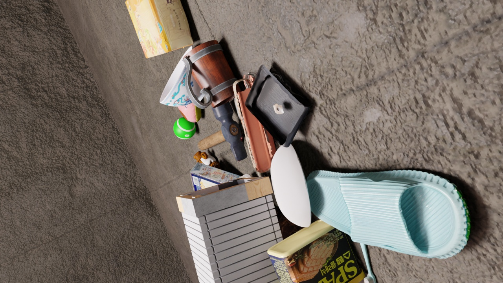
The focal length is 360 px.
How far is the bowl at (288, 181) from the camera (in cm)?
62.4
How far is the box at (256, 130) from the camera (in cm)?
68.2
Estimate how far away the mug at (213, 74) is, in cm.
70.3
